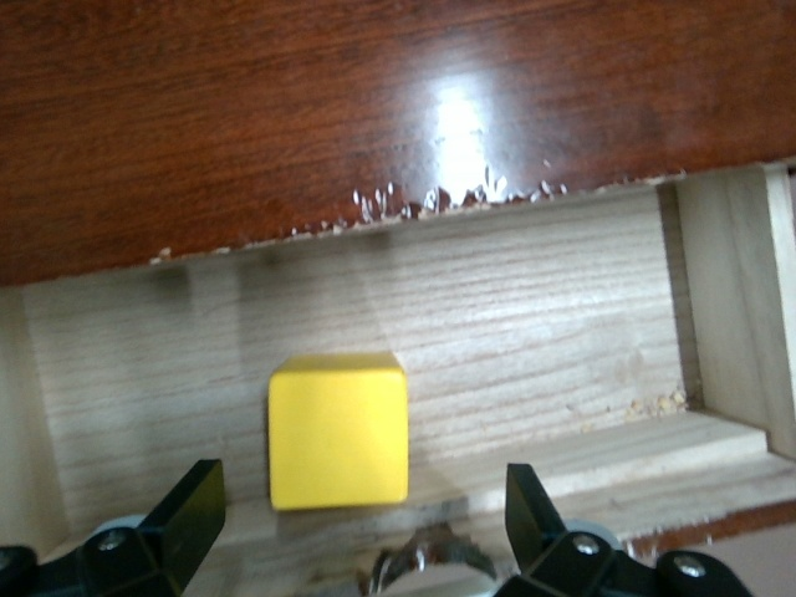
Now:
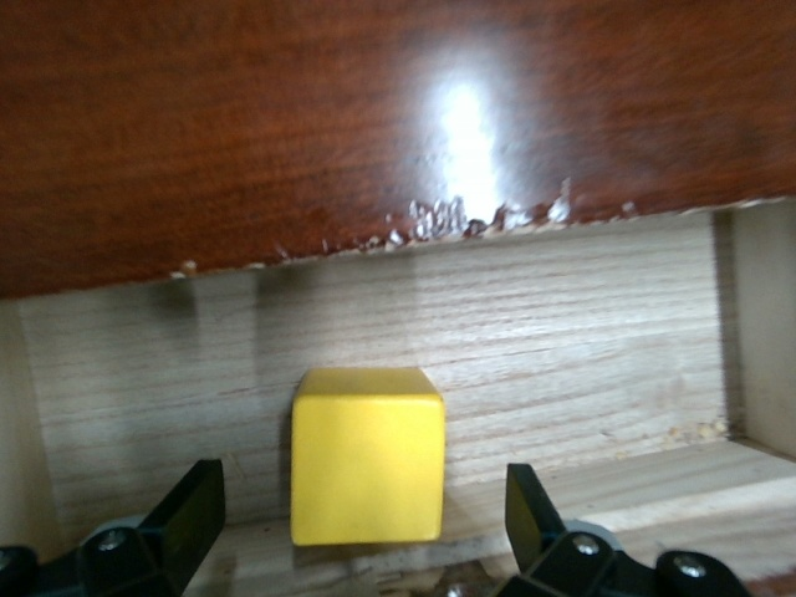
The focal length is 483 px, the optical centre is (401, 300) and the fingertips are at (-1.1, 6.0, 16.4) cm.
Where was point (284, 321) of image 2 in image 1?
[265, 313]
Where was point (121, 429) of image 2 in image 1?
[119, 417]
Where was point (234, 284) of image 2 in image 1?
[219, 280]
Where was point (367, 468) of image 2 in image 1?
[337, 438]
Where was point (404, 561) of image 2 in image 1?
[378, 525]
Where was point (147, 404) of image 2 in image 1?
[143, 394]
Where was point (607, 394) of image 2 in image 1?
[570, 371]
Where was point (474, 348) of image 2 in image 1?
[442, 332]
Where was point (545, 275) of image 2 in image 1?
[505, 262]
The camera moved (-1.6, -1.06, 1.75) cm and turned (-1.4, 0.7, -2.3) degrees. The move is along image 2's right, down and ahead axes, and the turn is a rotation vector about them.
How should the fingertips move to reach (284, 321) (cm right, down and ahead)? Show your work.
In image 1: (265, 313)
Lens distortion: small
Corrected for the turn = (265, 313) rotated by (1.4, -0.7, 2.3) degrees = (258, 296)
Parallax in x = 258 − 284 = -26 px
Pixels from centre = 258 − 401 = -143 px
Depth = (focal length × move right − pixels from centre × move ahead) / parallax = (483 × (-1.6) − (-143) × 1.75) / (-26) = (-772.8 − (-250.25)) / (-26) = -522.55 / (-26) = 20.1 cm
Right of the camera = (x − centre x) × depth / focal length = (284 − 401) × 20.1 / 483 = -4.9 cm
Down from the camera = (y − centre y) × depth / focal length = (321 − 300) × 20.1 / 483 = 0.9 cm
From the fingertips = (right, down, depth) − fingertips = (-4.9, 0.9, 20.1) − (-1.1, 6.0, 16.4) = (-3.8, -5.1, 3.7) cm
Between the fingers? no
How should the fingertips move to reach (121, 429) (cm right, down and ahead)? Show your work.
In image 1: (119, 417)
Lens distortion: small
Corrected for the turn = (119, 417) rotated by (1.4, -0.7, 2.3) degrees = (108, 394)
Parallax in y = 394 − 429 = -35 px
Pixels from centre = 394 − 300 = 94 px
Depth = (focal length × move down − pixels from centre × move ahead) / parallax = (483 × (-1.06) − 94 × 1.75) / (-35) = (-511.98 − 164.5) / (-35) = -676.48 / (-35) = 19.3 cm
Right of the camera = (x − centre x) × depth / focal length = (121 − 401) × 19.3 / 483 = -11.2 cm
Down from the camera = (y − centre y) × depth / focal length = (429 − 300) × 19.3 / 483 = 5.2 cm
From the fingertips = (right, down, depth) − fingertips = (-11.2, 5.2, 19.3) − (-1.1, 6.0, 16.4) = (-10.1, -0.8, 2.9) cm
Between the fingers? no
